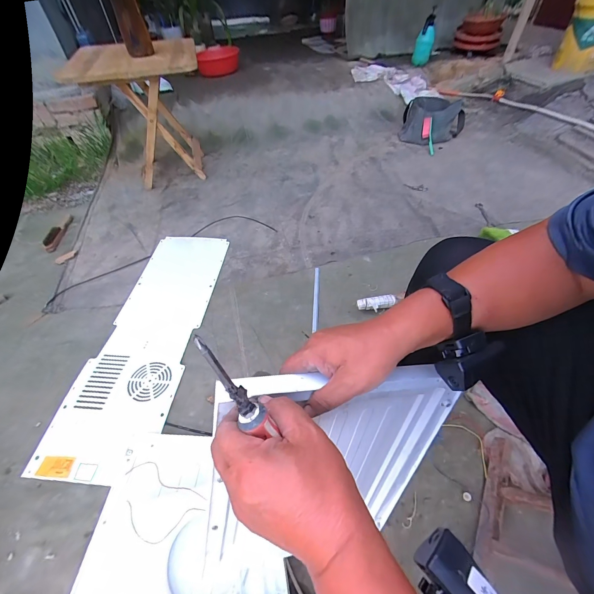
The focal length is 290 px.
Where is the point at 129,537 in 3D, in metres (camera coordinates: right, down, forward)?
(-0.321, 0.460, 0.555)

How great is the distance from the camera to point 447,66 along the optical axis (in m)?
1.695

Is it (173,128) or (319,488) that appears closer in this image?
(319,488)

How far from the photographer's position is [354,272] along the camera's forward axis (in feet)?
3.338

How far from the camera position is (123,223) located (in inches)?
49.43

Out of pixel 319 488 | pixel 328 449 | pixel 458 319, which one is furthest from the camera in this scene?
pixel 458 319

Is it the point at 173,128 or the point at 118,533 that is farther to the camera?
the point at 173,128

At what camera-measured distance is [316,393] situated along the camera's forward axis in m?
0.282

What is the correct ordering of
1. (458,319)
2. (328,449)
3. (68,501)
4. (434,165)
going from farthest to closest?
1. (434,165)
2. (68,501)
3. (458,319)
4. (328,449)

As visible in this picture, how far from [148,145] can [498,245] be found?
4.960 ft

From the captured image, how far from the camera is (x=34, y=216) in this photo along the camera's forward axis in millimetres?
1286

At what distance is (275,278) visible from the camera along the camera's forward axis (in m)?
1.029

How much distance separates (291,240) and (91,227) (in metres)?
0.862

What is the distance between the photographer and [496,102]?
1.599m

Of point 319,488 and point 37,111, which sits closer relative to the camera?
point 319,488

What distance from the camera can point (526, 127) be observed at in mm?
1449

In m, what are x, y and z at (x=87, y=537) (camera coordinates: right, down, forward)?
(-0.424, 0.486, 0.587)

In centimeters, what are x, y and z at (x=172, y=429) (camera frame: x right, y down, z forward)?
(-30.4, 32.2, 70.6)

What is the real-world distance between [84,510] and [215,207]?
1.119 metres

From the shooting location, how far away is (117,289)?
3.363 feet

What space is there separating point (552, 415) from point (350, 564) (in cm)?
33.3

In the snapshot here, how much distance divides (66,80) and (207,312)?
3.199 feet

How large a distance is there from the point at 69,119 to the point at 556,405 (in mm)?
2187
